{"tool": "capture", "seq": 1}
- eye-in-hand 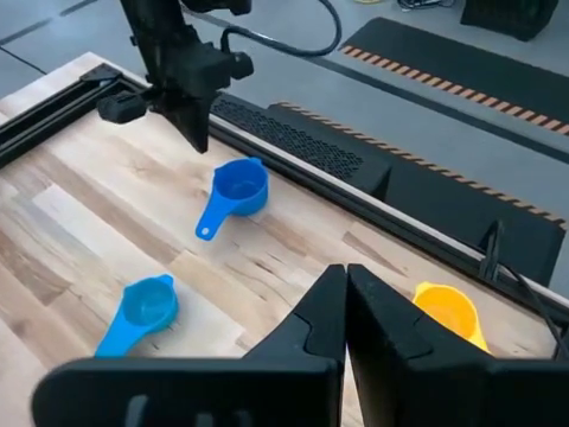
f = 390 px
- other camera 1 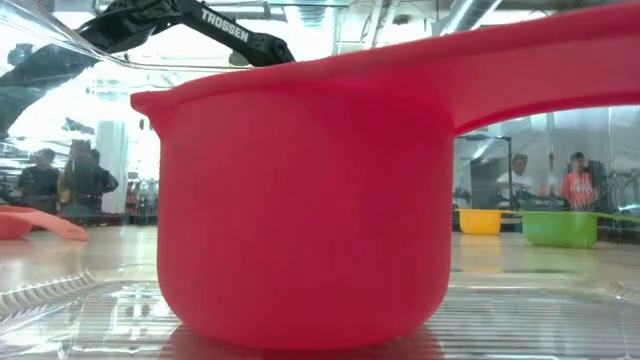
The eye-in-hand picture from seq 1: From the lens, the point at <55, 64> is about 248 cm away.
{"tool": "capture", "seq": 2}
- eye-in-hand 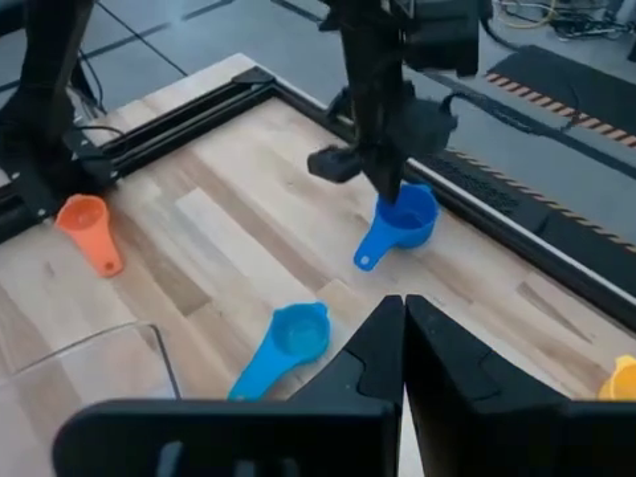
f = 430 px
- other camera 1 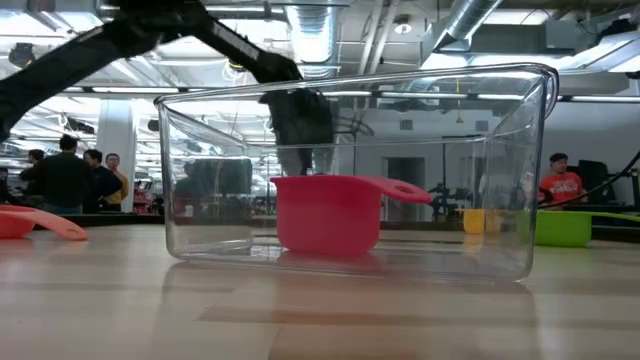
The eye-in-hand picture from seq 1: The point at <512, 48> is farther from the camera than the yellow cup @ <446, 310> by 178 cm.
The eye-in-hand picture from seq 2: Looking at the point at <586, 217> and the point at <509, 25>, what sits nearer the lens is the point at <586, 217>.
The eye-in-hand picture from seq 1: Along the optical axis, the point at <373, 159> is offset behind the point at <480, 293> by 52 cm.
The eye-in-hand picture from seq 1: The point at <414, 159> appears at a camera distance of 176 cm.
